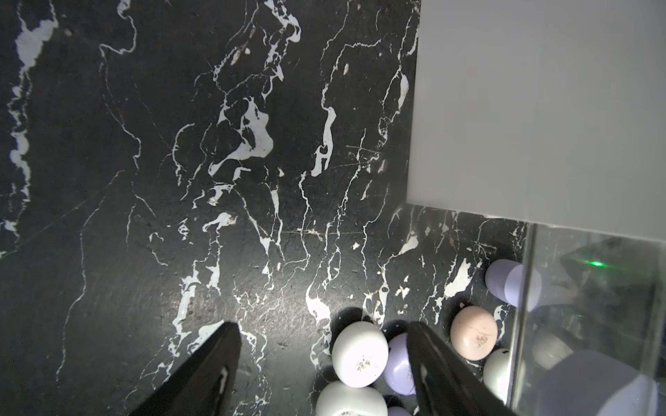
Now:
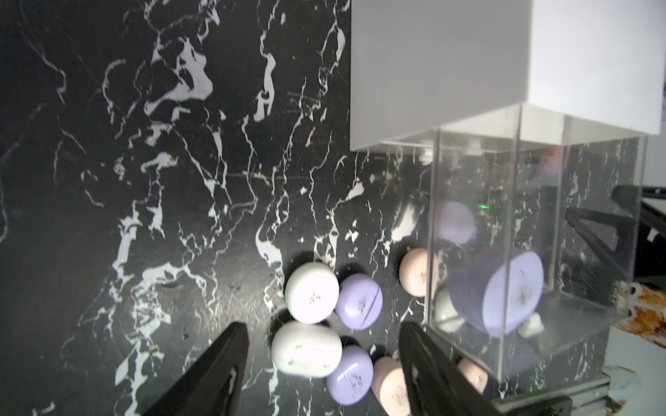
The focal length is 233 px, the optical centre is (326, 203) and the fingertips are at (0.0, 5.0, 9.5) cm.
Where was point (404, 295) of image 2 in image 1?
[455, 356]
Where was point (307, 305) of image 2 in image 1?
[356, 371]
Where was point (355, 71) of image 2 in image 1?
[417, 121]
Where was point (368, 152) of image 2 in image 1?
[425, 204]
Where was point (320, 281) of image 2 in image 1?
[371, 346]
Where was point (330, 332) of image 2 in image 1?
[376, 396]
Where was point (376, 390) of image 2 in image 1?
out of view
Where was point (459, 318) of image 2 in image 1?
out of view
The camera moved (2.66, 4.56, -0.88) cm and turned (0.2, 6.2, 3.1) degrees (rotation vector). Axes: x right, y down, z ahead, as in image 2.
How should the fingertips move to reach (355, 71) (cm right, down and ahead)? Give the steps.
Match in image 1: (417, 121)
Lens distortion: small, but non-square pixels can throw off triangulation
Estimated depth ≈ 21.7 cm
Right of the camera ≈ 2.7 cm
Down from the camera ≈ -11.5 cm
Offset = (right, down, depth) - fingertips = (2.7, -11.5, 21.7) - (0.0, 5.0, 9.5) = (2.7, -16.5, 12.2) cm
If I closed now, would that point be between the fingertips? no
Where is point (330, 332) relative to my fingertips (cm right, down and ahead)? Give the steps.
Match in image 1: (376, 396)
Lens distortion: small
With the camera's turn undone = (376, 396) rotated by (-0.2, -6.2, -3.1) degrees = (360, 391)
Disparity in y = 391 - 332 = 59 px
Pixels from centre = 391 - 203 = 188 px
Depth = (focal length · move down - pixels from centre · move ahead) / disparity = (233 · 4.56 - 188 · (-0.88)) / 59 = (1062.48 - (-165.44)) / 59 = 1227.92 / 59 = 20.8 cm
Right of the camera ≈ 0.4 cm
Down from the camera ≈ 10.8 cm
Offset = (right, down, depth) - fingertips = (0.4, 10.8, 20.8) - (0.0, 5.0, 9.5) = (0.4, 5.8, 11.3) cm
If I closed now, would that point be between the fingertips? no
